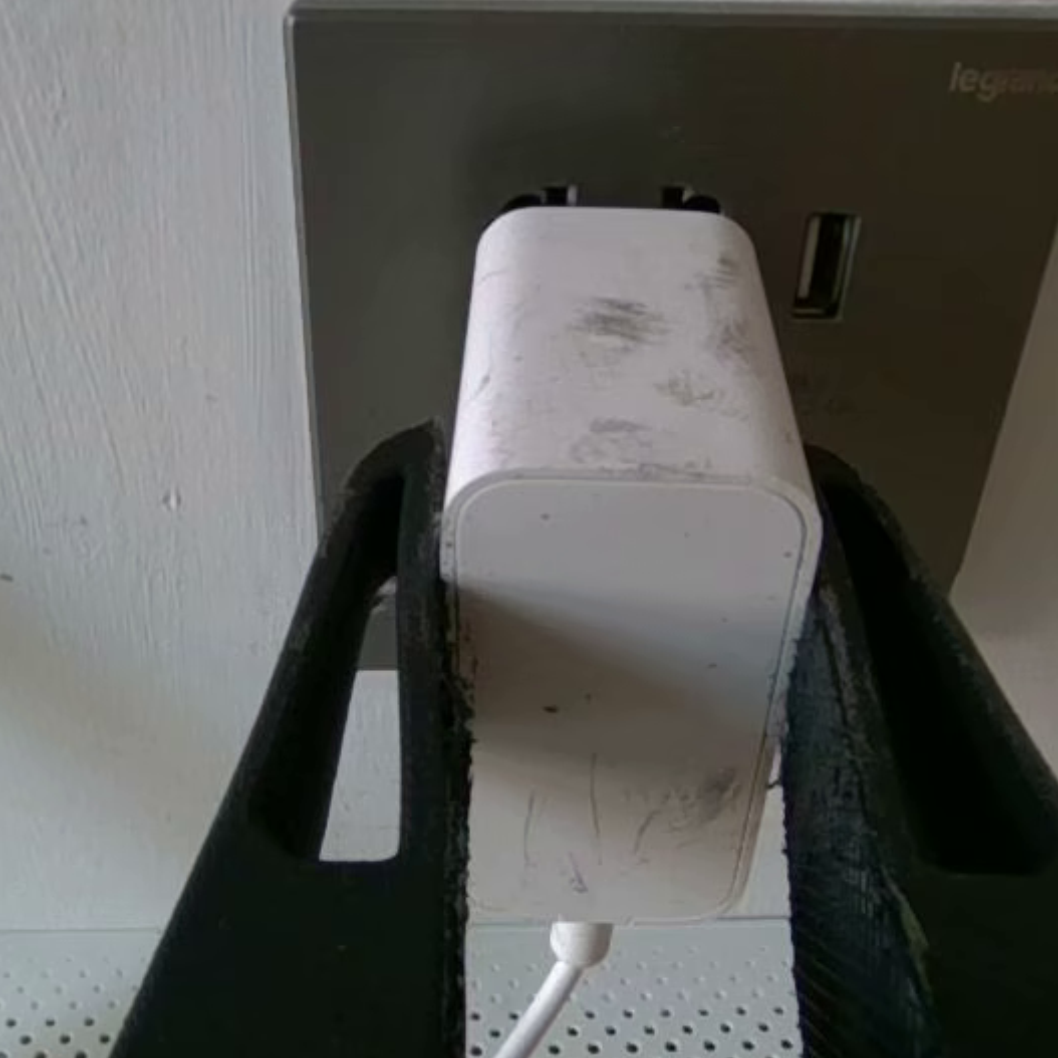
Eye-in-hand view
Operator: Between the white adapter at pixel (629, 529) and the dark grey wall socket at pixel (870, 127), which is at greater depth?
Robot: the dark grey wall socket
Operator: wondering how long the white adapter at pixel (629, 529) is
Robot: roughly 7.1 cm
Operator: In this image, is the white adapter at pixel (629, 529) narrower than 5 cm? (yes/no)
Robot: yes
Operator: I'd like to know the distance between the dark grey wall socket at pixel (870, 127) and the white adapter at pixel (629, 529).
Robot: roughly 7.0 cm
